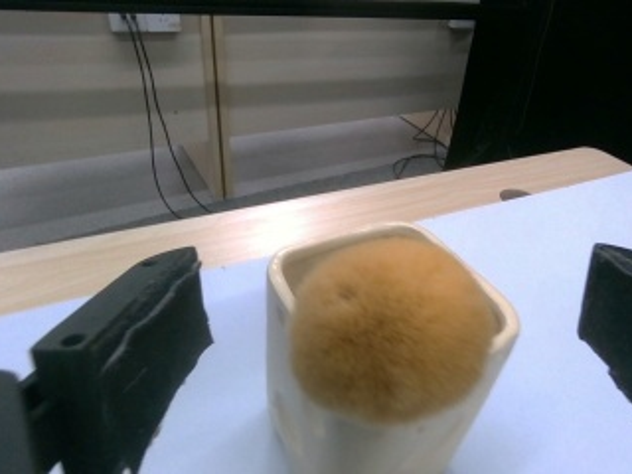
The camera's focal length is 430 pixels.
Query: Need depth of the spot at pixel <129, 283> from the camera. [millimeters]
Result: About 82 millimeters
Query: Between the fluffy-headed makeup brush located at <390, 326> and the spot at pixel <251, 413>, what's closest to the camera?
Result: The fluffy-headed makeup brush located at <390, 326>
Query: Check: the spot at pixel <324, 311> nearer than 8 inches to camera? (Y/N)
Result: Y
